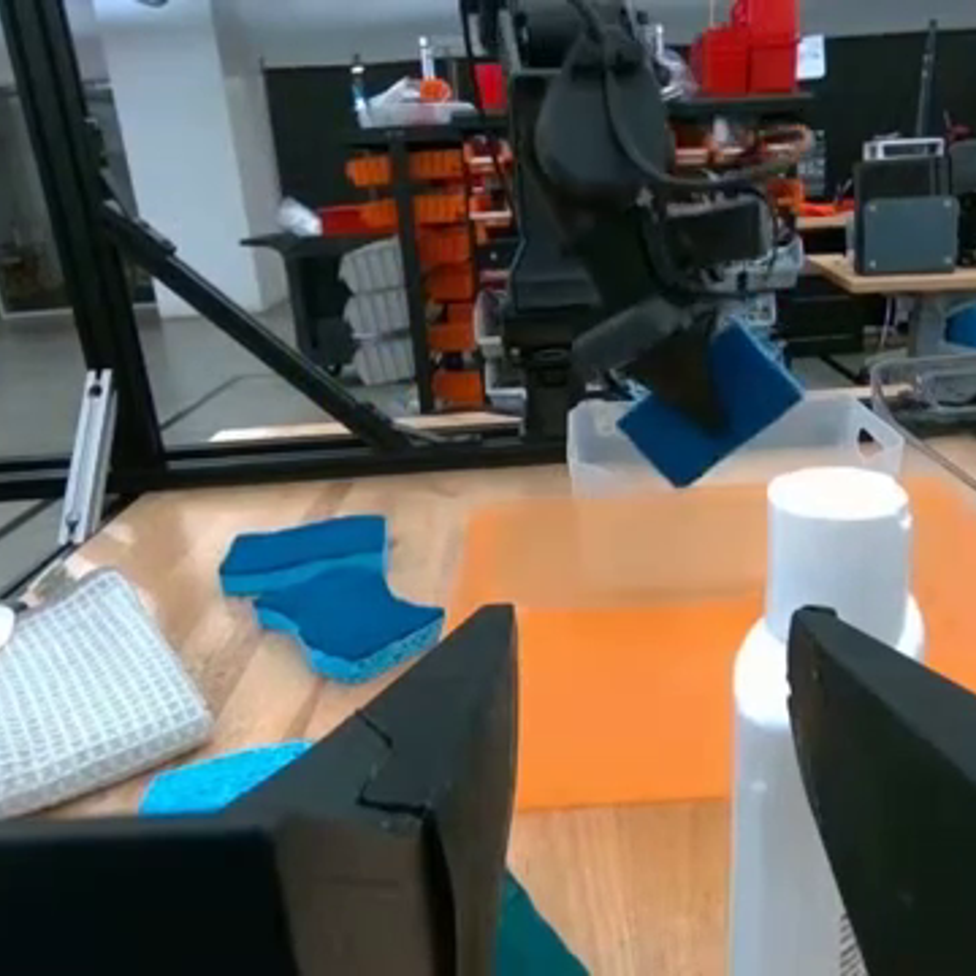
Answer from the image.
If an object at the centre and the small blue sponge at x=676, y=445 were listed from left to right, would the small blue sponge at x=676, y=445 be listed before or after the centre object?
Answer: after
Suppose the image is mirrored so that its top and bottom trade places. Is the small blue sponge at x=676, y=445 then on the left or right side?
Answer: right
